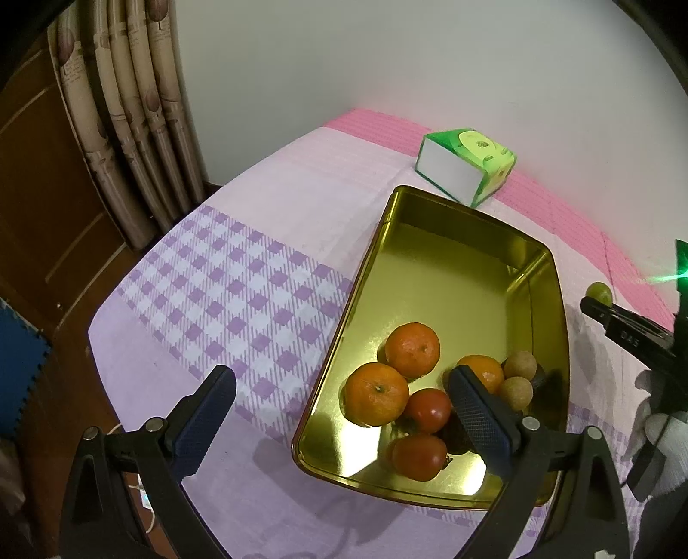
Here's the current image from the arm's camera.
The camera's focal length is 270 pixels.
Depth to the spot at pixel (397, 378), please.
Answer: It's roughly 15.3 centimeters from the lens.
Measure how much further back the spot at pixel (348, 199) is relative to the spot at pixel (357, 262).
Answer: Looks like 4.6 centimeters.
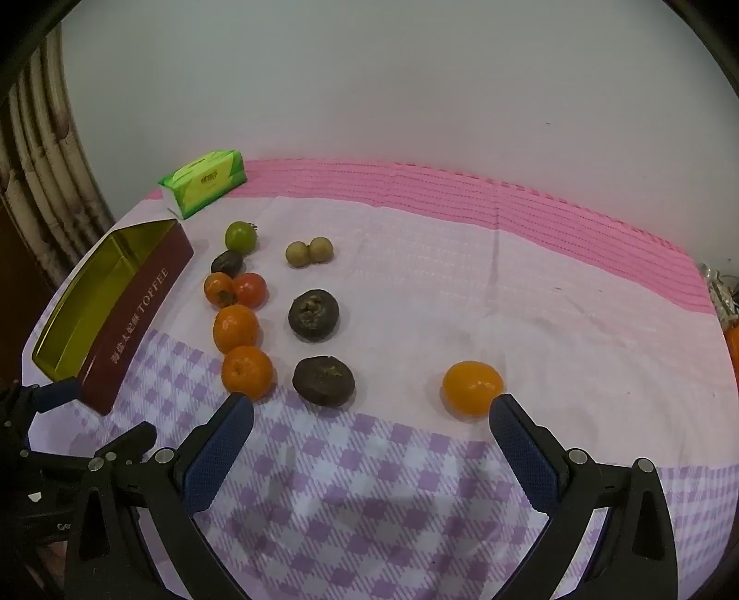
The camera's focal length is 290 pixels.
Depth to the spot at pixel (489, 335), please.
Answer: It's roughly 21.4 centimeters from the lens.
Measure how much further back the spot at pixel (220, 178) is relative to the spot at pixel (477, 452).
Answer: Looks like 21.8 centimeters.
